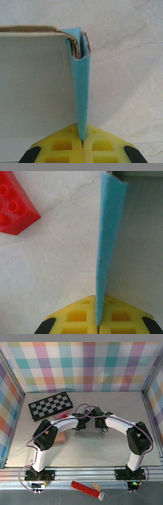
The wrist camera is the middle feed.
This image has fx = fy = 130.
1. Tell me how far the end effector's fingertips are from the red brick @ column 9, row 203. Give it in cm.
The separation between the fingertips and the red brick @ column 9, row 203 measures 10.3 centimetres.
